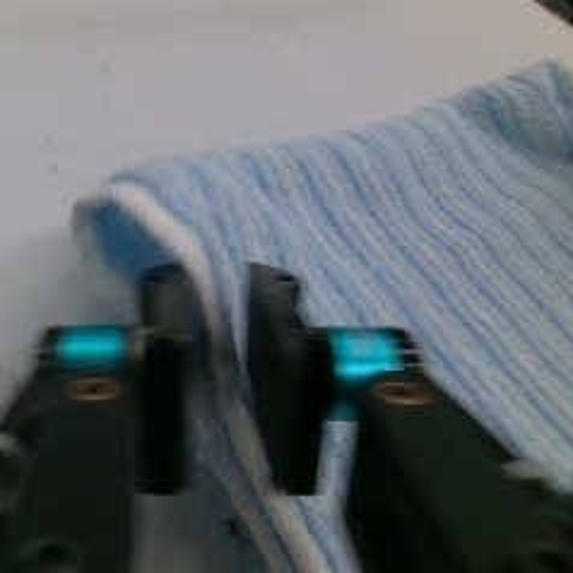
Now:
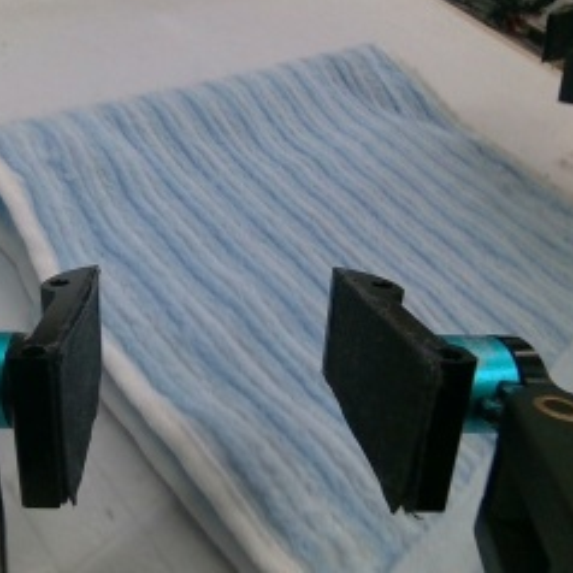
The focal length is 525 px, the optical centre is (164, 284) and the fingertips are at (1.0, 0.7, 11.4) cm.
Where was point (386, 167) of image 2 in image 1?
[564, 249]
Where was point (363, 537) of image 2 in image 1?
out of view
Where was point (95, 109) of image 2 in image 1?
[235, 158]
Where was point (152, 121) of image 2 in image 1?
[298, 180]
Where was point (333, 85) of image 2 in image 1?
[489, 134]
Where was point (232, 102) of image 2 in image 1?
[384, 158]
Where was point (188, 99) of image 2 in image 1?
[337, 153]
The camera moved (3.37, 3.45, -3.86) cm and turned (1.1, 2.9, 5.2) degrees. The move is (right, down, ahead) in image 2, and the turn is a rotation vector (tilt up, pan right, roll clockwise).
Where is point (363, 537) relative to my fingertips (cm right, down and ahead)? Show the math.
Same point in image 1: out of view, so can't triangulate
Depth ≈ 13.7 cm
Right of the camera = (x - centre x) · depth / focal length = (363 - 164) · 13.7 / 525 = 5.2 cm
Down from the camera = (y - centre y) · depth / focal length = (537 - 284) · 13.7 / 525 = 6.6 cm
From the fingertips = (right, down, depth) - fingertips = (5.2, 6.6, 13.7) - (1.0, 0.7, 11.4) = (4.2, 5.9, 2.3) cm
Is that point where the fingertips would close? no
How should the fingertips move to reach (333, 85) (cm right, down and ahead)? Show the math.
Same point in image 1: (489, 134)
Lens distortion: small
Without the rotation = (489, 134) rotated by (-1.1, -2.9, -5.2) degrees = (438, 122)
Shift in x = 438 - 333 = 105 px
Pixels from centre = 438 - 164 = 274 px
Depth = (focal length · move right - pixels from centre · move ahead) / shift = (525 · 3.37 - 274 · (-3.86)) / 105 = (1769.25 - (-1057.64)) / 105 = 2826.89 / 105 = 26.9 cm
Right of the camera = (x - centre x) · depth / focal length = (333 - 164) · 26.9 / 525 = 8.7 cm
Down from the camera = (y - centre y) · depth / focal length = (85 - 284) · 26.9 / 525 = -10.2 cm
From the fingertips = (right, down, depth) - fingertips = (8.7, -10.2, 26.9) - (1.0, 0.7, 11.4) = (7.7, -10.9, 15.5) cm
Is that point where the fingertips would close? no
